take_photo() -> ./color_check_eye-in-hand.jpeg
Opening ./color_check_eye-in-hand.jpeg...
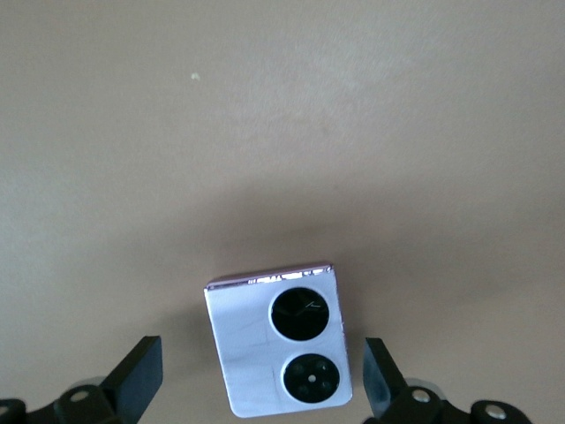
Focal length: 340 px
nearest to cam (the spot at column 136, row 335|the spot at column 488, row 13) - The spot at column 488, row 13
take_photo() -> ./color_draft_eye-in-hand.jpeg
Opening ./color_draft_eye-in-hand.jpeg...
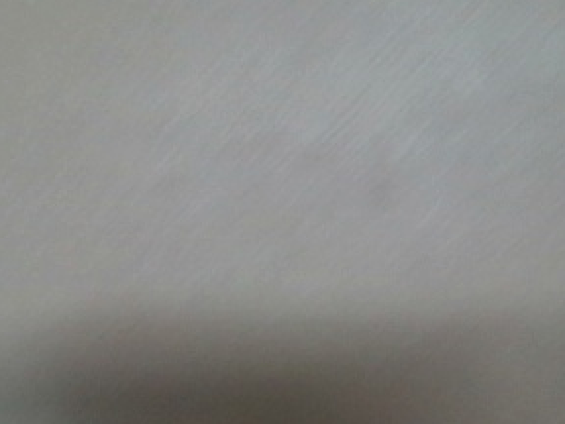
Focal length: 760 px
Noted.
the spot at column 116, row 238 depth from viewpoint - 5.7 inches
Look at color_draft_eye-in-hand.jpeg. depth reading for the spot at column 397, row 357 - 5.6 inches
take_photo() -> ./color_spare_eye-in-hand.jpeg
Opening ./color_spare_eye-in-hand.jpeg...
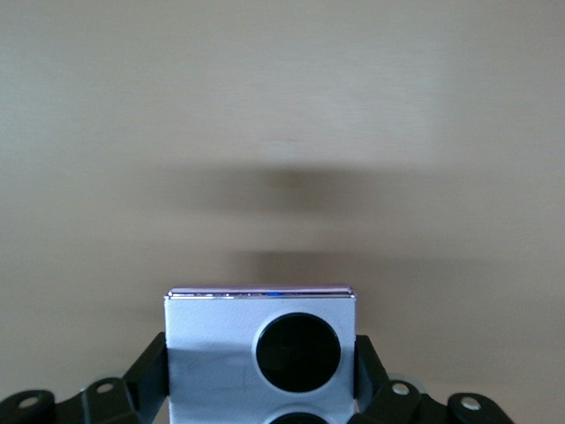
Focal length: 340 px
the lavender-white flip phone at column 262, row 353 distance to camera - 5.1 inches
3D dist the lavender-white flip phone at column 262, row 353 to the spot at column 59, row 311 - 8.0 inches
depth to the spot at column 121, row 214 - 9.1 inches
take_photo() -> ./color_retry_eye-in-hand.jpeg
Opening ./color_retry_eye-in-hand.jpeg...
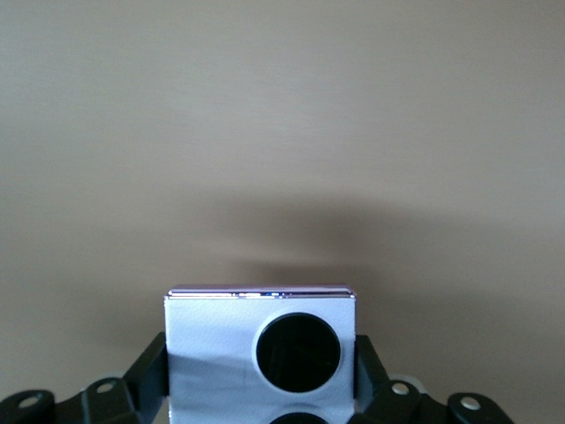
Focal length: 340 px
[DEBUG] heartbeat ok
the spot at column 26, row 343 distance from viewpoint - 10.4 inches
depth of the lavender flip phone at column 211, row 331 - 5.1 inches
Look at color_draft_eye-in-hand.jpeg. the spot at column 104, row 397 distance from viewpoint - 5.6 inches
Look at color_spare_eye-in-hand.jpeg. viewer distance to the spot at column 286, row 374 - 5.0 inches
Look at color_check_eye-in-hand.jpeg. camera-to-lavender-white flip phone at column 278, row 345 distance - 7.6 inches
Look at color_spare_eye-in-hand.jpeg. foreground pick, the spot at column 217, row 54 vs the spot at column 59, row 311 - The spot at column 217, row 54
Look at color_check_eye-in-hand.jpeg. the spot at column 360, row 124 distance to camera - 7.4 inches
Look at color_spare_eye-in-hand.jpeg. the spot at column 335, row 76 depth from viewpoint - 8.0 inches
